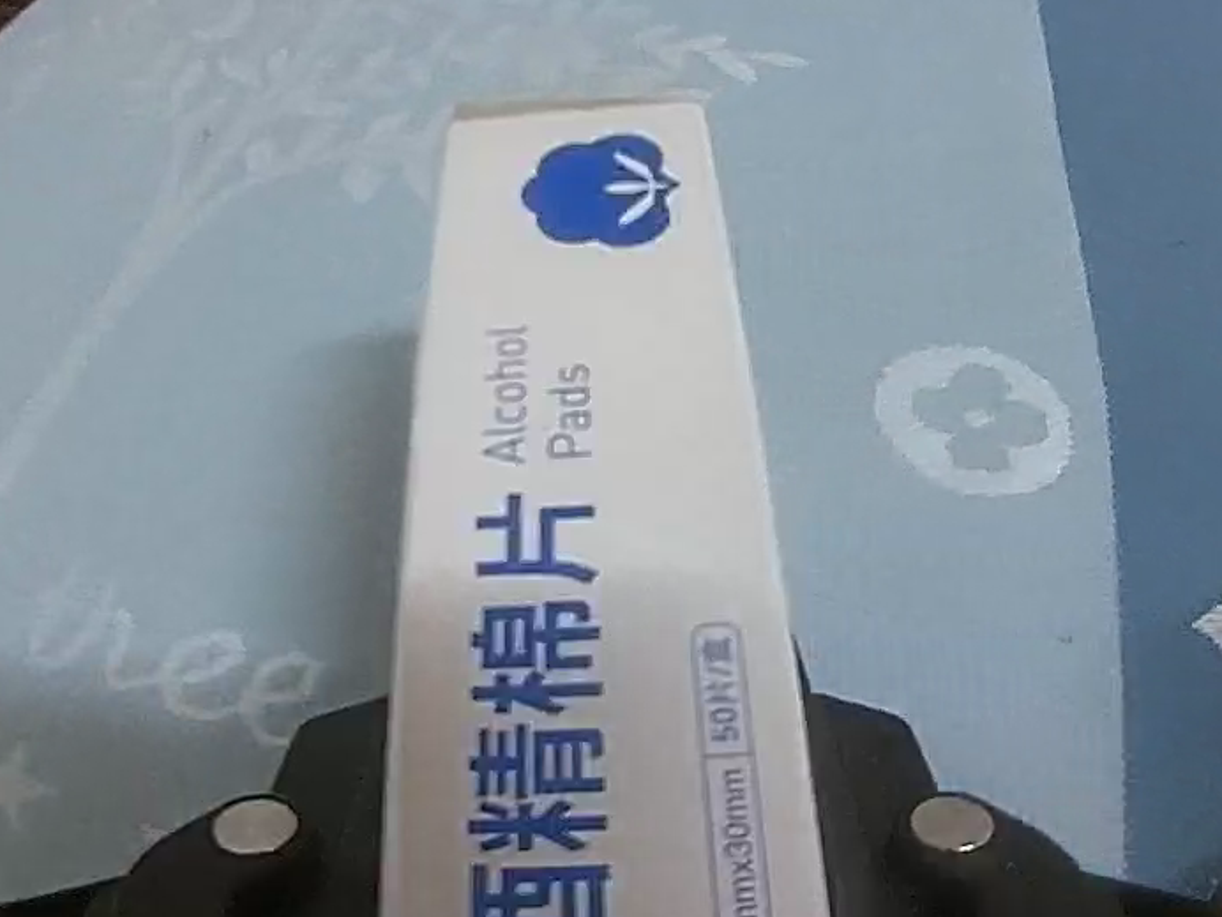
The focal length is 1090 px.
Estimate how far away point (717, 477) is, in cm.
8.9
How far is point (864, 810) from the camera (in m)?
0.080
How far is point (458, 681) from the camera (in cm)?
7.7
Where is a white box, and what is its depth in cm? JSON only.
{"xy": [603, 848], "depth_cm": 6.8}
